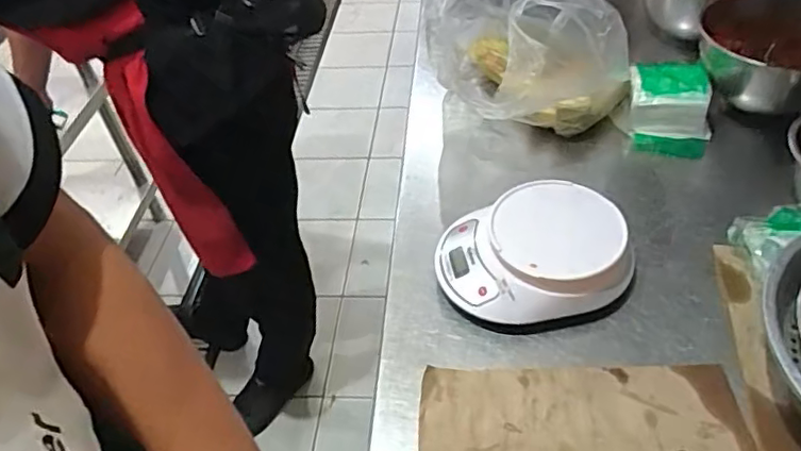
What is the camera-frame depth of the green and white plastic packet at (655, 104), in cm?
82.8
